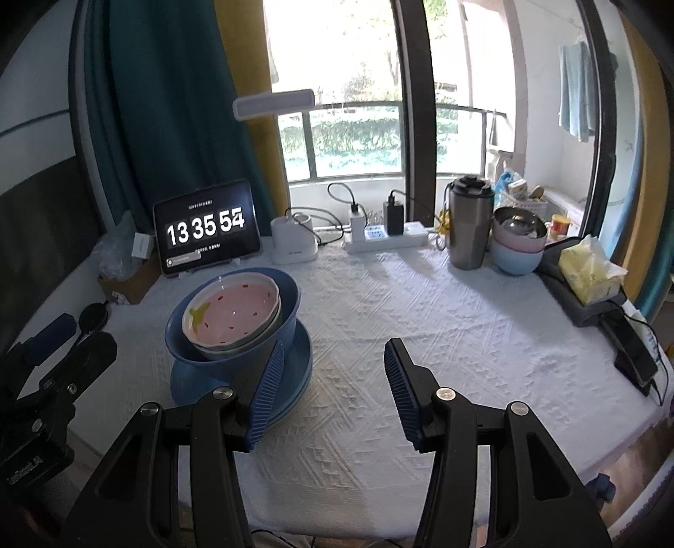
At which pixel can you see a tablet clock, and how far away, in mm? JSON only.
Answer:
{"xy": [207, 229], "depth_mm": 528}

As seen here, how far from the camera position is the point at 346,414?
0.855 ft

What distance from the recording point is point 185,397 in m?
0.254

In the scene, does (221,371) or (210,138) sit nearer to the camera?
(221,371)

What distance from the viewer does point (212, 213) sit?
529 mm

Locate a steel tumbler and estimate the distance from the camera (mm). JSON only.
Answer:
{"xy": [468, 223], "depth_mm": 405}

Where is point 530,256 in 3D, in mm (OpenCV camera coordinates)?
(349, -34, 361)

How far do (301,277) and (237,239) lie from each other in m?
0.180

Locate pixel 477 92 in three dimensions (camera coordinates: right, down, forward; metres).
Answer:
(1.224, -1.541, 1.537)

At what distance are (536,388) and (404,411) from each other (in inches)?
11.37

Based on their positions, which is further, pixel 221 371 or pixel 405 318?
pixel 405 318

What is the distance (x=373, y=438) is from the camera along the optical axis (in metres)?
0.232

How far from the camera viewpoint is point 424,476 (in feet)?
0.612

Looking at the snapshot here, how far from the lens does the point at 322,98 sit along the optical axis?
5.252ft

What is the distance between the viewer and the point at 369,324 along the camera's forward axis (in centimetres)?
37.5

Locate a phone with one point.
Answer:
[635,350]

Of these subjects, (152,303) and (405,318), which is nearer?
(405,318)

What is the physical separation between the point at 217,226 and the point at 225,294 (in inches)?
11.04

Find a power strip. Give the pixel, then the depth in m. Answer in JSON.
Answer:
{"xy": [386, 240], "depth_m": 0.540}

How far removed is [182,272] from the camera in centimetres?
51.7

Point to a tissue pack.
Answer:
(590, 269)

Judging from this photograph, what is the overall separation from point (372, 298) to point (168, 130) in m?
0.575
